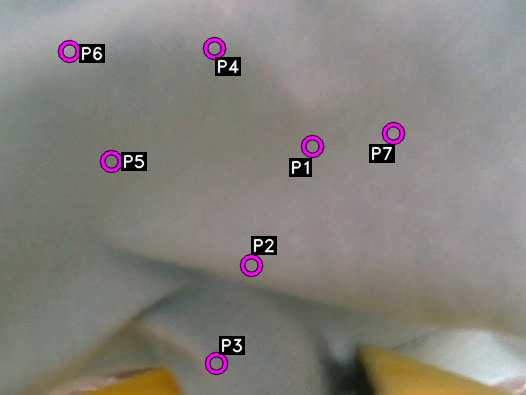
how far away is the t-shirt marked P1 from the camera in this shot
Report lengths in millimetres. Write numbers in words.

seventy-one millimetres

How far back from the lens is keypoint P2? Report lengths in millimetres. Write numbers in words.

seventy-two millimetres

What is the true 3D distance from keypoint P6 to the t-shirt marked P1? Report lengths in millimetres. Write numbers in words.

forty millimetres

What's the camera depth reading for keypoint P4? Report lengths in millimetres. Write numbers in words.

sixty-six millimetres

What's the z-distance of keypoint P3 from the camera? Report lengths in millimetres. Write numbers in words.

seventy-two millimetres

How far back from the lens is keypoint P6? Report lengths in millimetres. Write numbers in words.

sixty-six millimetres

